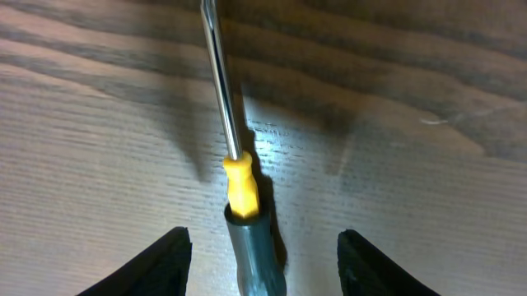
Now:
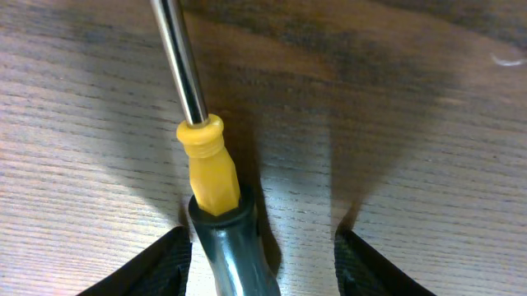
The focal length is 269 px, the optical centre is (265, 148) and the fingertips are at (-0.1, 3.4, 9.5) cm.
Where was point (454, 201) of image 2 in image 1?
[413, 212]
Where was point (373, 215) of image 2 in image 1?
[355, 222]
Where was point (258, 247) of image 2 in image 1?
[271, 244]
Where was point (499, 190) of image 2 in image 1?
[442, 204]
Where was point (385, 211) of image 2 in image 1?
[364, 220]
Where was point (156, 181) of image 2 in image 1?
[199, 195]
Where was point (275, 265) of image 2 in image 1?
[282, 260]
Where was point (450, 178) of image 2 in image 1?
[407, 195]
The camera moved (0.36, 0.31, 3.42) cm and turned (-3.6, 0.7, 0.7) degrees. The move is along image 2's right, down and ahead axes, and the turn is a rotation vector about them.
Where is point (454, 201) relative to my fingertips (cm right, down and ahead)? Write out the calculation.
Same point in image 1: (413, 212)
Lens distortion: small
Without the rotation = (413, 212) rotated by (3.6, -0.7, -0.7) degrees = (408, 192)
Disparity in x = 408 - 454 = -46 px
Pixels from centre = 408 - 265 = 143 px
Depth = (focal length × move right - pixels from centre × move ahead) / disparity = (269 × 0.36 - 143 × 3.42) / (-46) = (96.84 - 489.06) / (-46) = -392.22 / (-46) = 8.5 cm
Right of the camera = (x - centre x) × depth / focal length = (454 - 265) × 8.5 / 269 = 6.0 cm
Down from the camera = (y - centre y) × depth / focal length = (201 - 148) × 8.5 / 269 = 1.7 cm
Offset = (right, down, depth) - fingertips = (6.0, 1.7, 8.5) - (-0.1, 3.4, 9.5) = (6.1, -1.7, -1.0) cm
Between the fingers? no
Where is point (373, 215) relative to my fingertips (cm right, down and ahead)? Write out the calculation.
Same point in image 1: (355, 222)
Lens distortion: small
Without the rotation = (355, 222) rotated by (3.6, -0.7, -0.7) degrees = (351, 203)
Disparity in x = 351 - 373 = -22 px
Pixels from centre = 351 - 265 = 86 px
Depth = (focal length × move right - pixels from centre × move ahead) / disparity = (269 × 0.36 - 86 × 3.42) / (-22) = (96.84 - 294.12) / (-22) = -197.28 / (-22) = 9.0 cm
Right of the camera = (x - centre x) × depth / focal length = (373 - 265) × 9.0 / 269 = 3.6 cm
Down from the camera = (y - centre y) × depth / focal length = (215 - 148) × 9.0 / 269 = 2.2 cm
Offset = (right, down, depth) - fingertips = (3.6, 2.2, 9.0) - (-0.1, 3.4, 9.5) = (3.7, -1.2, -0.5) cm
Between the fingers? maybe
